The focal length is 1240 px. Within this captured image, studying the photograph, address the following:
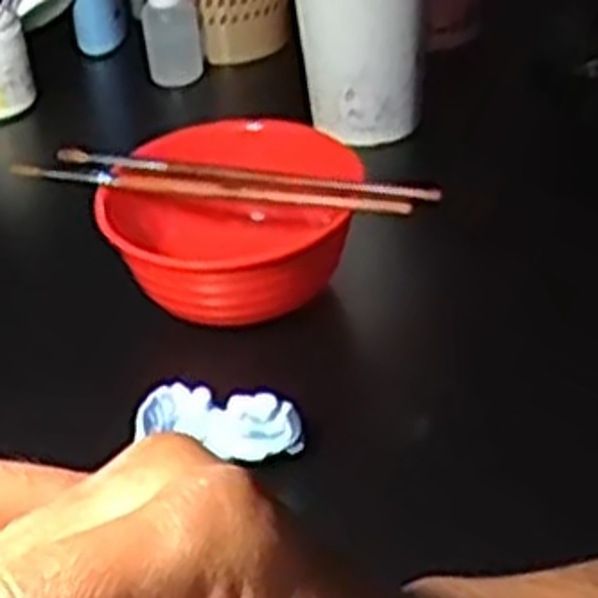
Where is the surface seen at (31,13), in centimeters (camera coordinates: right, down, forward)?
(-14.9, -15.8, 69.6)

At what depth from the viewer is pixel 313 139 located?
0.55 meters

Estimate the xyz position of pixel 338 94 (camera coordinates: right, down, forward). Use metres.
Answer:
(0.019, -0.101, 0.624)

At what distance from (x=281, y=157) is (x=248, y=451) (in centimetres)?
15.8

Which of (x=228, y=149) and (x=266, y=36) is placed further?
(x=266, y=36)

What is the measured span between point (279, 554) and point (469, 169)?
0.53 m

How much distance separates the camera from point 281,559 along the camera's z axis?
226 millimetres

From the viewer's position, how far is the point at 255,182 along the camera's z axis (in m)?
0.51

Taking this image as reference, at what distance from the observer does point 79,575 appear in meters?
0.21

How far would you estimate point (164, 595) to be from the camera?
215 mm

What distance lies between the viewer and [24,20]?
27.46 inches

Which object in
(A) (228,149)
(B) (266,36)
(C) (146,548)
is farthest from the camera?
(B) (266,36)

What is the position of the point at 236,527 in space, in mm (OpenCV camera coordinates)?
(-11, 41, 222)

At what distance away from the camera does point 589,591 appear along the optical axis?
285 mm

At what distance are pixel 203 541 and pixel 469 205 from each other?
557mm

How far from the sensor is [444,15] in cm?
70.3

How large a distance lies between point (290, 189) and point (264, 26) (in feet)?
0.78

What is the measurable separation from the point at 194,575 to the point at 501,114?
0.52 meters

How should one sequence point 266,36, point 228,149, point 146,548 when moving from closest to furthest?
point 146,548, point 228,149, point 266,36

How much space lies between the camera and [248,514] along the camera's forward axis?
22.4 centimetres

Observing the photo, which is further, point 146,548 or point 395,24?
point 395,24

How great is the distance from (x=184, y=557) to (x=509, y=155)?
1.760ft
